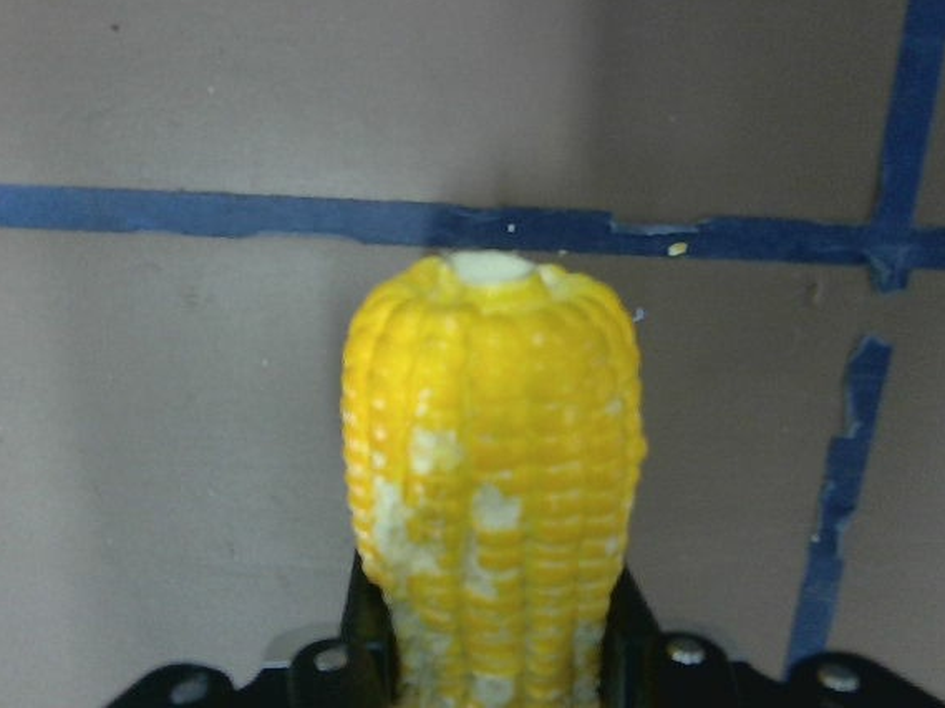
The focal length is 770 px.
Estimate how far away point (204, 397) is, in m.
0.187
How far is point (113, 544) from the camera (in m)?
0.198
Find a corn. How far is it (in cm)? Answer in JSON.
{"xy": [491, 385], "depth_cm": 11.4}
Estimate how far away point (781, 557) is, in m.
0.194
